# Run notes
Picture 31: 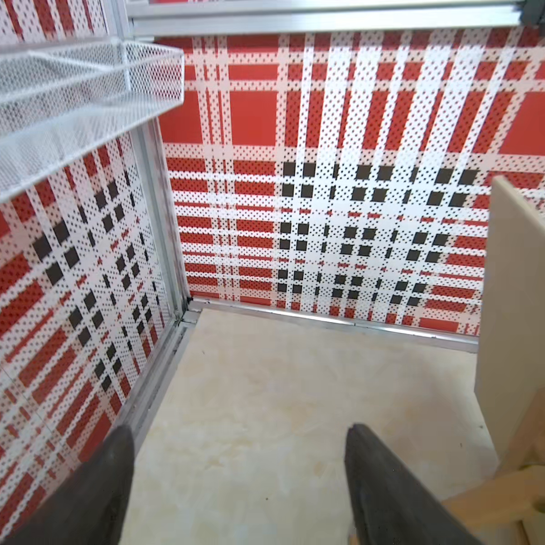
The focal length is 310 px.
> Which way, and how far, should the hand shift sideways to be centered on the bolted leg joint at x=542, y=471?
right by 202 mm
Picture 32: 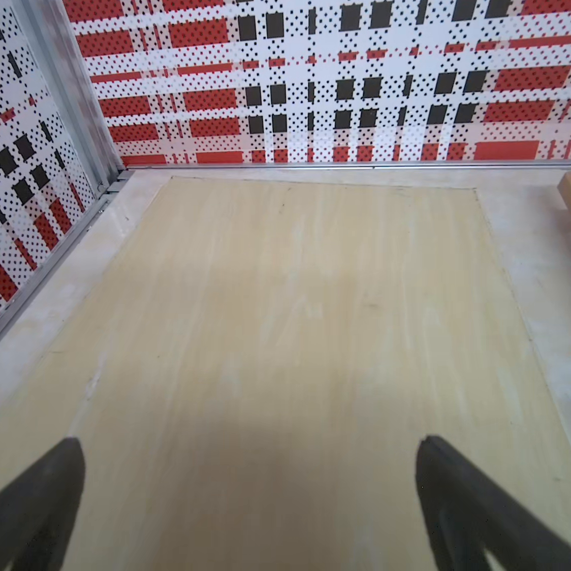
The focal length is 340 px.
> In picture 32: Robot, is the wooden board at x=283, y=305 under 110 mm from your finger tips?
nope
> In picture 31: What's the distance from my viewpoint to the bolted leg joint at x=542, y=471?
approximately 202 mm
